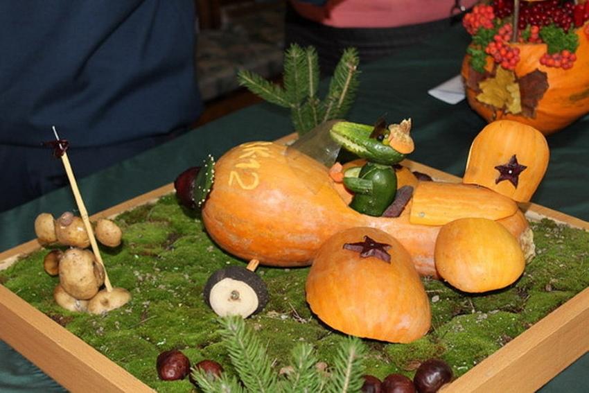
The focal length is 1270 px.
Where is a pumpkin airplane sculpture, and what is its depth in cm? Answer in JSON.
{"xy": [366, 217], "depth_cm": 143.2}
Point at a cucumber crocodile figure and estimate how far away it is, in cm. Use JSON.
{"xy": [377, 163], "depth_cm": 139.6}
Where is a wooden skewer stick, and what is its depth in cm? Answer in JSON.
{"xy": [83, 213], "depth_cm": 140.8}
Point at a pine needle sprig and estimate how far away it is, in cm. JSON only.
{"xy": [308, 87], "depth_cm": 174.7}
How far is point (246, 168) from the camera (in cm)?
145.4
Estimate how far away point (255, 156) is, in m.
1.465
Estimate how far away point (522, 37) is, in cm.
172.0
